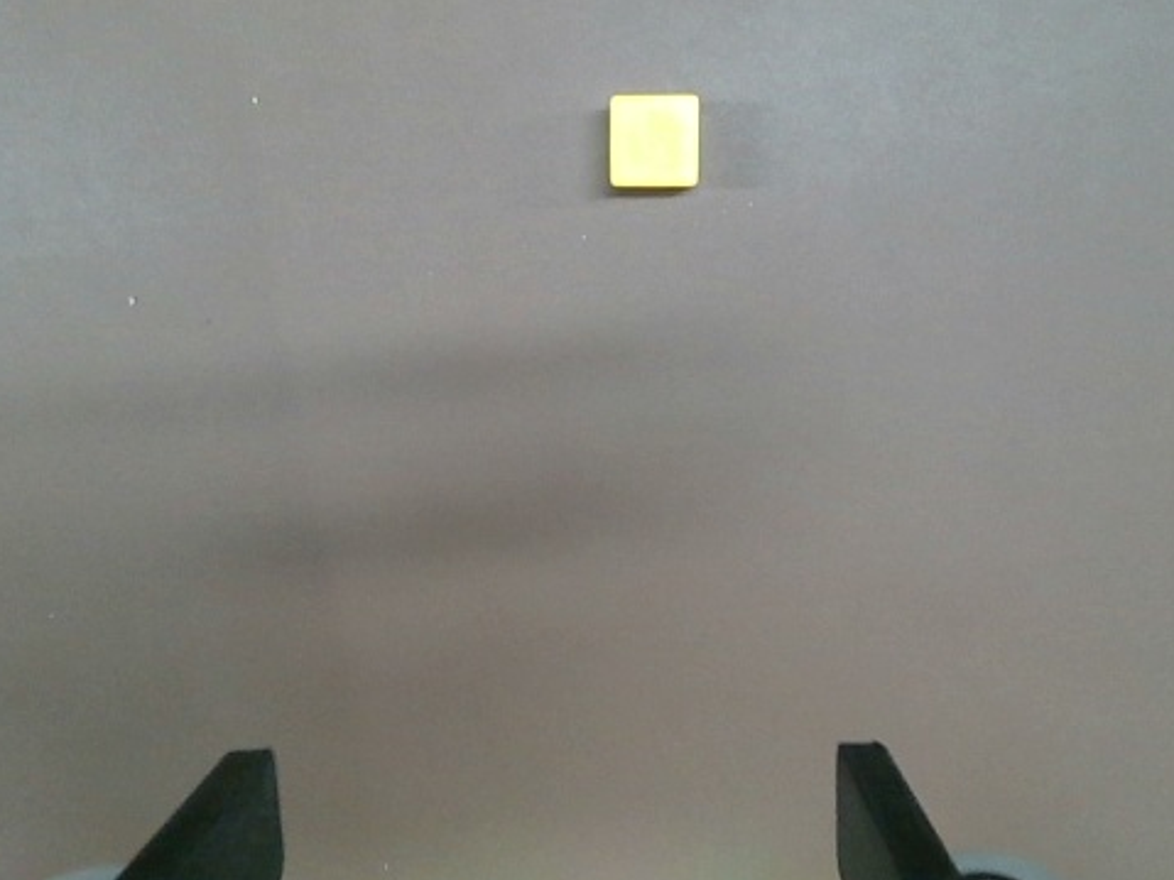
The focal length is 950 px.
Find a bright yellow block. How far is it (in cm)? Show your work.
Location: (655, 128)
Endpoints: (655, 96), (655, 187)
Span in the image = 187 - 96 = 91 px
Actual span ≈ 5.0 cm
Distance = focal length · actual span / span in the image = 950 · 5.0 / 91 = 52.2 cm
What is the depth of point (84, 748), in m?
0.691
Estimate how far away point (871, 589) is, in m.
0.636
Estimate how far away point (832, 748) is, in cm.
66.3
